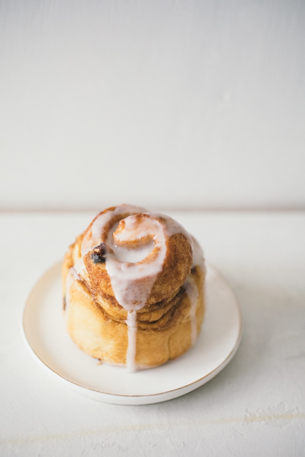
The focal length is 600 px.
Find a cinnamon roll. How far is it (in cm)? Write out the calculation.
Position in the image: (134, 288)
Edge pixels: (130, 206), (138, 368)
Span in pixels = √((138 - 130)² + (368 - 206)²) = 162 px
True span ≈ 11.0 cm
Distance from the camera = focal length × true span / span in pixels = 600 × 11.0 / 162 = 40.7 cm
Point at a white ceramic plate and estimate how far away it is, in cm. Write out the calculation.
Position in the image: (115, 377)
Edge pixels: (28, 345), (235, 350)
Span in pixels = √((235 - 28)² + (350 - 345)²) = 207 px
True span ≈ 14.2 cm
Distance from the camera = focal length × true span / span in pixels = 600 × 14.2 / 207 = 41.2 cm
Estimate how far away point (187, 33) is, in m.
0.511
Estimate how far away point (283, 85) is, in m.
0.550
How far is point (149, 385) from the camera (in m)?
0.391
